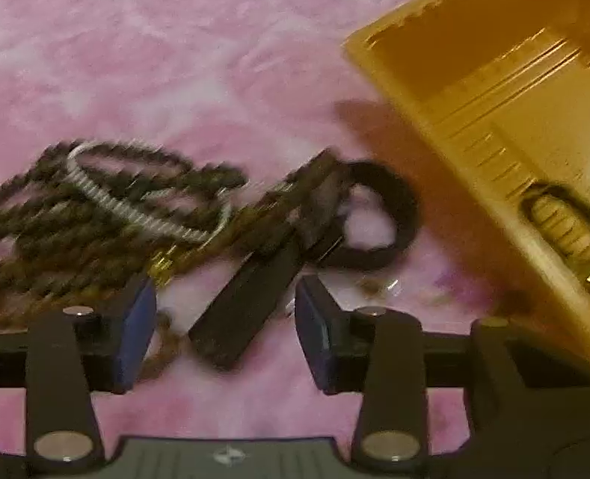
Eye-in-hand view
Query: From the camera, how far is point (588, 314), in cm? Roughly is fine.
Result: 21 cm
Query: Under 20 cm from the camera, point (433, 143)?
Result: nope
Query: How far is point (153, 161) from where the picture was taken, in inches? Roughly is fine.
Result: 11 in
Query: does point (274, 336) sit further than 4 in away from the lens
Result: yep
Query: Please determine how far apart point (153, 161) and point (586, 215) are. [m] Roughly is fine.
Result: 0.23 m
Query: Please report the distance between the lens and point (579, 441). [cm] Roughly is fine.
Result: 6 cm
